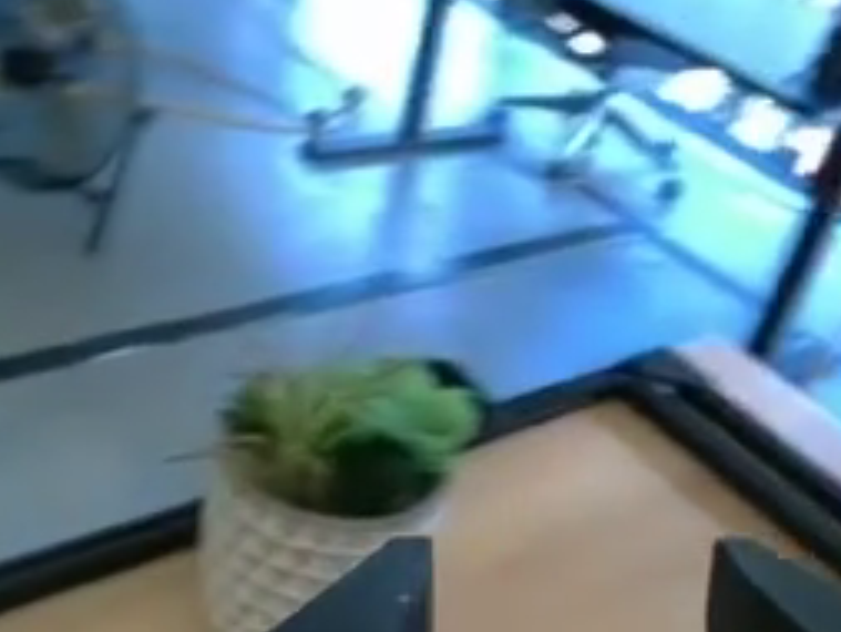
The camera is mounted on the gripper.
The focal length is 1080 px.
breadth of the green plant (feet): 0.3
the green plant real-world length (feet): 0.4
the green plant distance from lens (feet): 1.8
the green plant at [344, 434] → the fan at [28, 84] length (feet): 7.5
